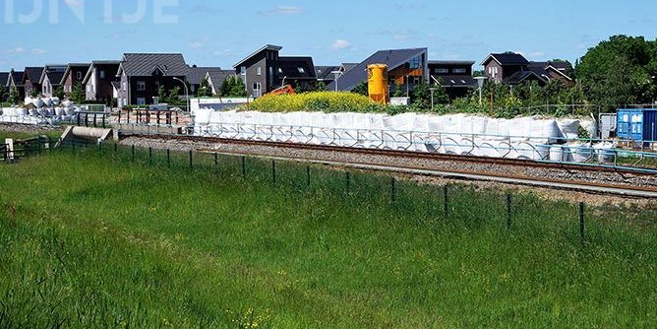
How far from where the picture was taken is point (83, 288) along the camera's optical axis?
41.1ft

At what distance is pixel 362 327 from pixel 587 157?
2063 centimetres

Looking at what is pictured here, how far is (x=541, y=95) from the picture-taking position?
72026 mm

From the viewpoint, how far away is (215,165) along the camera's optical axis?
29302mm

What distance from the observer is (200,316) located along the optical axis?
12140 mm

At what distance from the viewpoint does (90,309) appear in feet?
36.6

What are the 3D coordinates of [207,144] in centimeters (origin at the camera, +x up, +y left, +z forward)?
(110, 662, 4719)

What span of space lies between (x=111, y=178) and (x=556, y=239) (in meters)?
18.4

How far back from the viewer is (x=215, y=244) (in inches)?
817

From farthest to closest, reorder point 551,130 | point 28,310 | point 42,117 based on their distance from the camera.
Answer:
point 42,117
point 551,130
point 28,310

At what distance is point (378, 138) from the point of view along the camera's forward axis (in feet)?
136

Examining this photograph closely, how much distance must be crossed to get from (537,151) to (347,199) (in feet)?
43.6

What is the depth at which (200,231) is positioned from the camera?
72.9 ft

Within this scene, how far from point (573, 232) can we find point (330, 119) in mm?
28592

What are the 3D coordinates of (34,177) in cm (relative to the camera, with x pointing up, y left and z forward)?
(-52, 1152, 3412)

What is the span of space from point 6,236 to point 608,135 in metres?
36.8

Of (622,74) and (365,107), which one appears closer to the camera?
(365,107)

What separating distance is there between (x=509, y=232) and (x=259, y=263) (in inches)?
212

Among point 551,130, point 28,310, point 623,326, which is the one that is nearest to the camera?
point 28,310

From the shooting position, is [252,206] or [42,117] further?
[42,117]

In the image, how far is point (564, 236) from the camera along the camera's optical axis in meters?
17.2

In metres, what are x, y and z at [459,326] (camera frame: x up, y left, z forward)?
(-2.54, -2.06, 13.55)
